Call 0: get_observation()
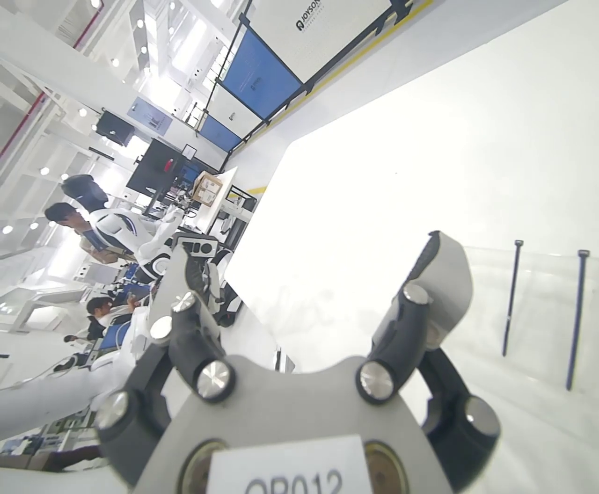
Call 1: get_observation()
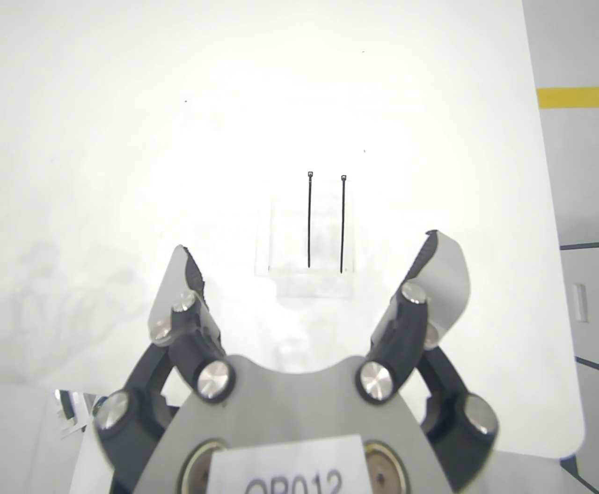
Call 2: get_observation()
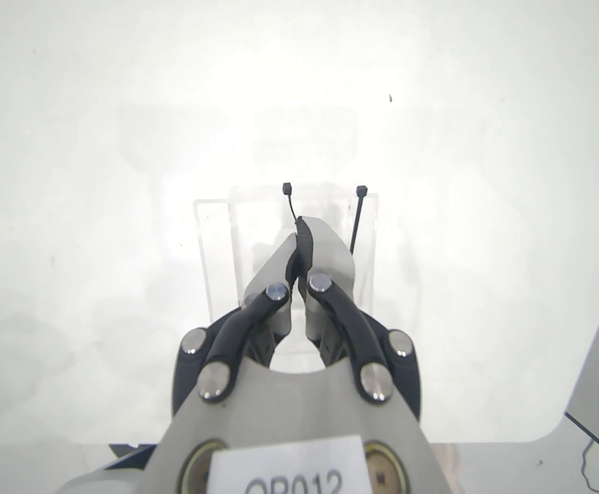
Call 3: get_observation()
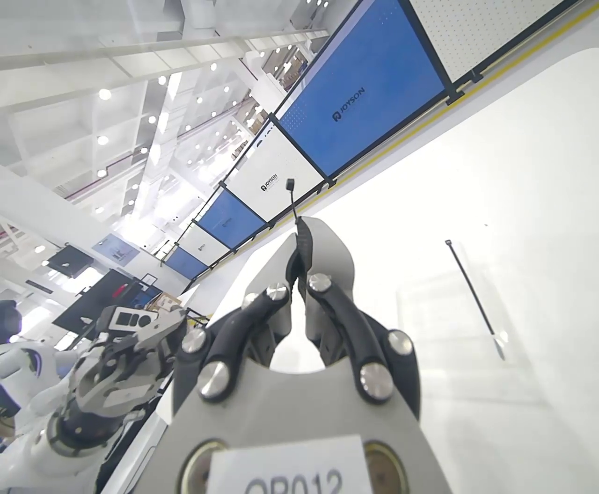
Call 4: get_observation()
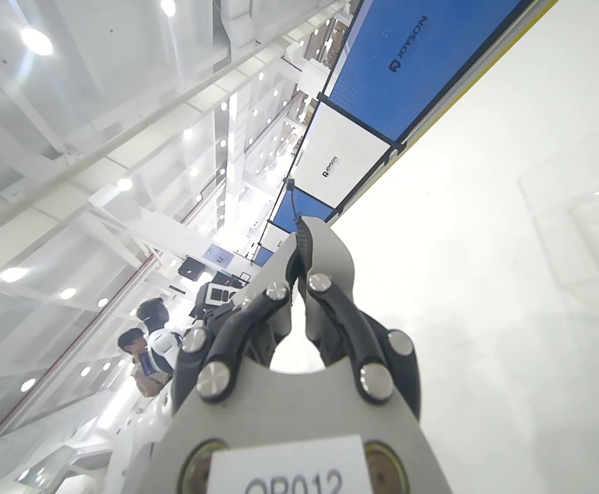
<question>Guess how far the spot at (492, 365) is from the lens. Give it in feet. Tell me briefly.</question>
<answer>Approximately 0.5 ft.</answer>
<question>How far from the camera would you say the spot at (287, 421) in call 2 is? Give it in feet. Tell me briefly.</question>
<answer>About 0.2 ft from the camera.</answer>
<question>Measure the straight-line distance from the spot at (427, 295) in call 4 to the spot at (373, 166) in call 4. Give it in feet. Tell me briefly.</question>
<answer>About 9.5 ft apart.</answer>
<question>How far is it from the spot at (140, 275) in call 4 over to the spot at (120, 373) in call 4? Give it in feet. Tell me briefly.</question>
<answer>That's roughly 12.8 ft.</answer>
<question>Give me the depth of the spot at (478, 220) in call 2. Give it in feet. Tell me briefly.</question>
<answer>The spot at (478, 220) in call 2 sits about 0.5 ft away.</answer>
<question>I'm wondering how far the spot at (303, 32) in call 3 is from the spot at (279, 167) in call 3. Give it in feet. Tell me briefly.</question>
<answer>It's about 23.9 ft.</answer>
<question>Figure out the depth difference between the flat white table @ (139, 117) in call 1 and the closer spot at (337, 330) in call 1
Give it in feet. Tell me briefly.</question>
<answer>Estimated 0.2 ft.</answer>
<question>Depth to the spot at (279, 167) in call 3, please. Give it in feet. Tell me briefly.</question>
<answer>It's 9.4 ft away.</answer>
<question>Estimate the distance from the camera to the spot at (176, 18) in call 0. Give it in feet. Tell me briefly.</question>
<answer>It's about 15.9 ft away.</answer>
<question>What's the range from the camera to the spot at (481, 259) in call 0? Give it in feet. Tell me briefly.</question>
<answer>0.7 ft.</answer>
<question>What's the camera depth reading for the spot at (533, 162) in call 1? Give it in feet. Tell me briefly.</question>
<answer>About 0.7 ft from the camera.</answer>
